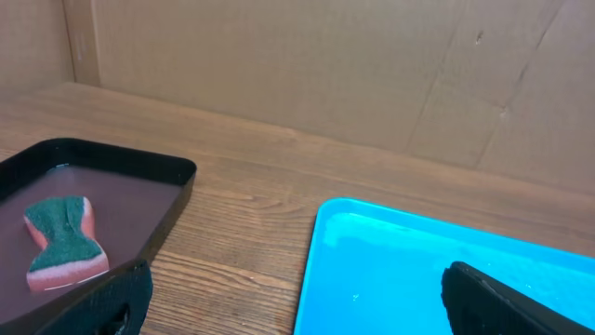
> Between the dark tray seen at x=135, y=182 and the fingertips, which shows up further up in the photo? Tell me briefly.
The dark tray seen at x=135, y=182 is further up in the photo.
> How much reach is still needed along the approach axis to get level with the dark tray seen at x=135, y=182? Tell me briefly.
Roughly 25.8 cm ahead of the tips.
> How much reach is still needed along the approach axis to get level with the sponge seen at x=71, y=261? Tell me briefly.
Roughly 11.2 cm ahead of the tips.
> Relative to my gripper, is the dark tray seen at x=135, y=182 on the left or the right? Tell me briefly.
Looks like left.
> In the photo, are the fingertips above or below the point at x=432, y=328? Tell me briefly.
The fingertips appear above the point at x=432, y=328 in the photo.
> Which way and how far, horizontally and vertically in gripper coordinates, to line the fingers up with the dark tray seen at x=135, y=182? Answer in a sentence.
Move the gripper 20.4 cm left and 10.9 cm down.
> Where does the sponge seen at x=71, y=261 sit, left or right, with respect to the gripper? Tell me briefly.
Left, I think.
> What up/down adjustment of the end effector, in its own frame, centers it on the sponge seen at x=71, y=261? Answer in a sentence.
The up/down offset of the sponge seen at x=71, y=261 from the tool axis, in the end effector's frame, is 10.1 cm down.
